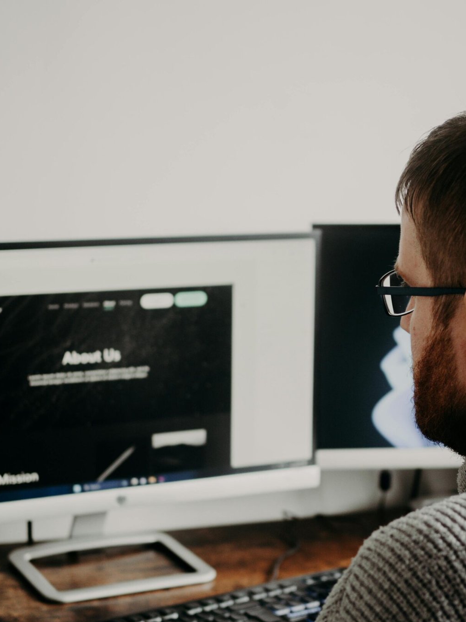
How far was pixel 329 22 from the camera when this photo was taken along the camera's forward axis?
174 cm

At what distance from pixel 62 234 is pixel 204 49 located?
0.40m

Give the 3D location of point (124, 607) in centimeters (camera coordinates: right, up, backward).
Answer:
(-16, -43, -139)

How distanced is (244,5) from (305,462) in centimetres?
79

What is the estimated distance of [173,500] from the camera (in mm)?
1543

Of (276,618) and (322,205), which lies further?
(322,205)

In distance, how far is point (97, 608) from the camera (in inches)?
54.6

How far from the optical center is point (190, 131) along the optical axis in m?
1.69

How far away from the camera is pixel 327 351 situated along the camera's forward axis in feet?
5.24

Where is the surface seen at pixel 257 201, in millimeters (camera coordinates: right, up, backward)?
(45, 195, -1745)

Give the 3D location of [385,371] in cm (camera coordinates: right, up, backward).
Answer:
(26, -10, -162)

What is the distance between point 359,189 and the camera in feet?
5.89

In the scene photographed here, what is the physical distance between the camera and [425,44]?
5.91 ft

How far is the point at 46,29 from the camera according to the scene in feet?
5.26

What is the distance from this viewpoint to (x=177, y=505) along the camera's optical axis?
1.77m

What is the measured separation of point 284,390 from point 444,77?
0.68m

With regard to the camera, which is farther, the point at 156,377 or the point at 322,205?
the point at 322,205

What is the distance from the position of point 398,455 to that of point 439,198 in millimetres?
834

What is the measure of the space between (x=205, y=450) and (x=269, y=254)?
0.33 metres

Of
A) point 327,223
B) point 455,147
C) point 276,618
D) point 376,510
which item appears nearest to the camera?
point 455,147

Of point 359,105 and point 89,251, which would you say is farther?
point 359,105

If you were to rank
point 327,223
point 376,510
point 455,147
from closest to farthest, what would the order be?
point 455,147, point 327,223, point 376,510

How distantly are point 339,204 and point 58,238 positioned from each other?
20.5 inches
